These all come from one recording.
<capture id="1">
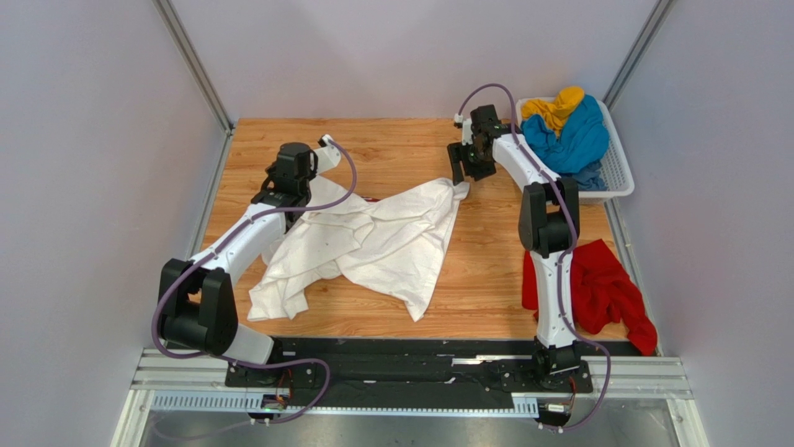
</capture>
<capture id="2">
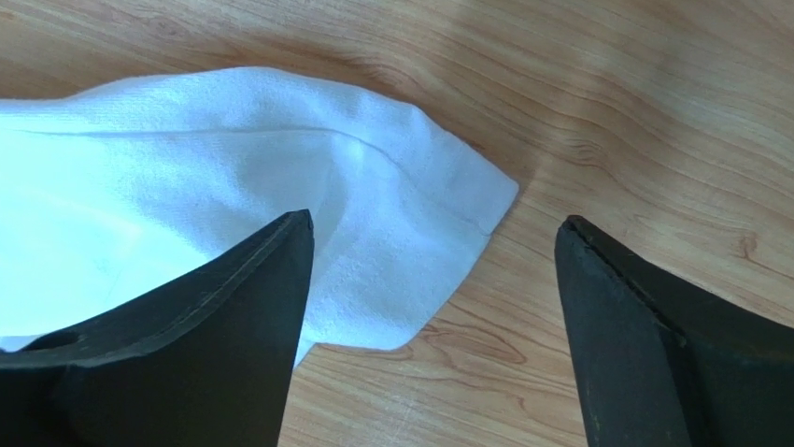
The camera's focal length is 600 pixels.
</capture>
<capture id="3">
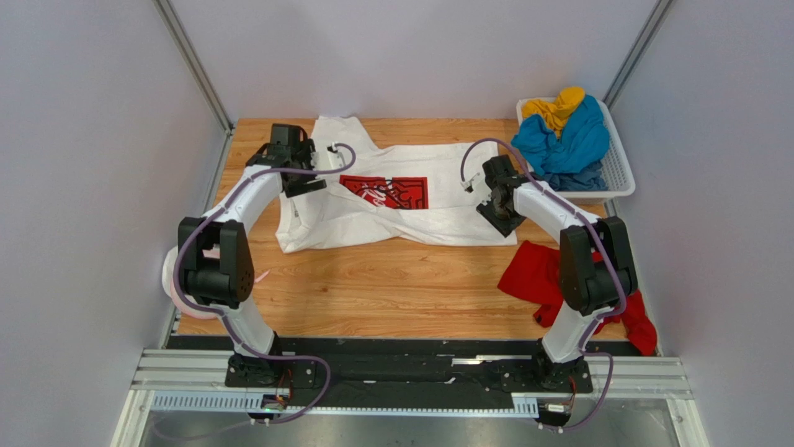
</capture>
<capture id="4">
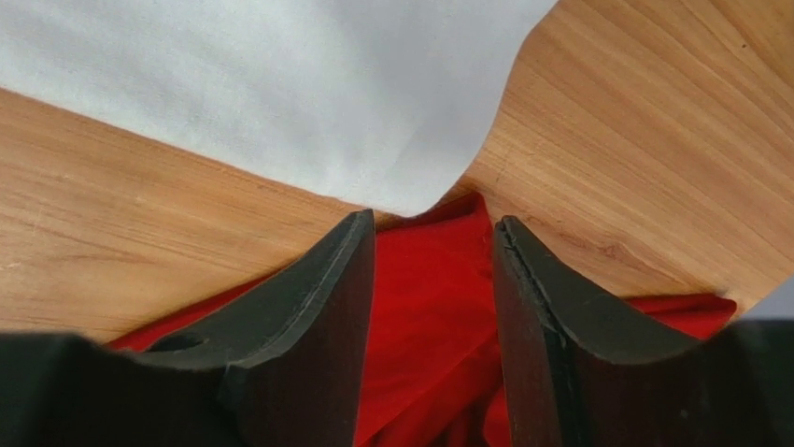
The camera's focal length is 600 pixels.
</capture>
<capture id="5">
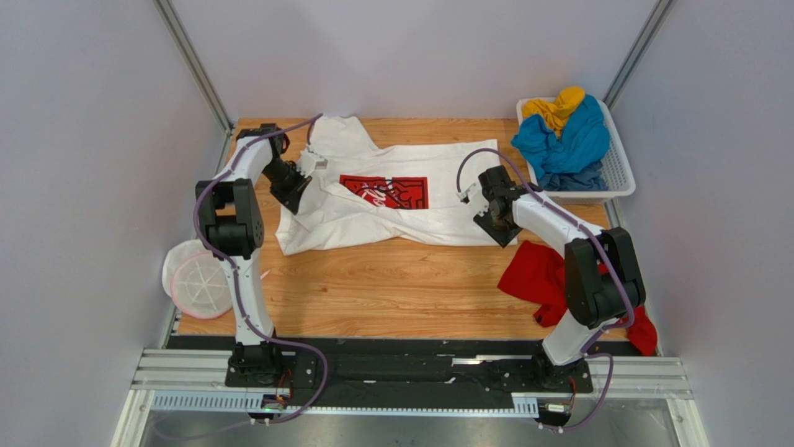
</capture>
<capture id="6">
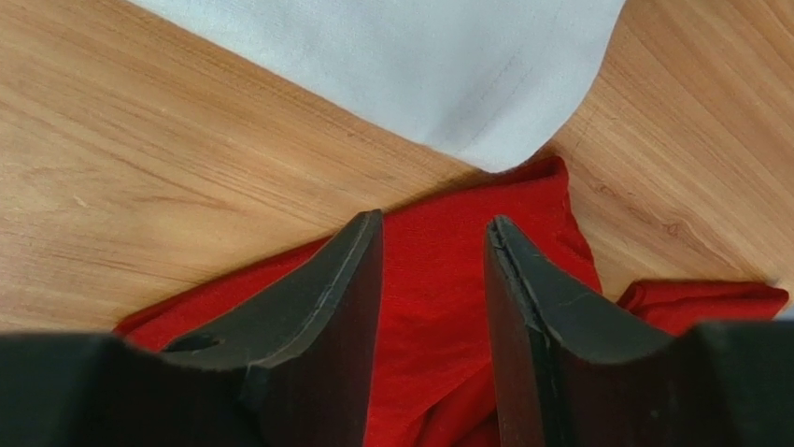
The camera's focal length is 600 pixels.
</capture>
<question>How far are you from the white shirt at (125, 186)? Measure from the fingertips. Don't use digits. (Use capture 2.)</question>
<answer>Nine centimetres</answer>
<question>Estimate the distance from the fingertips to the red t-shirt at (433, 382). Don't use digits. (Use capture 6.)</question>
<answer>Eleven centimetres</answer>
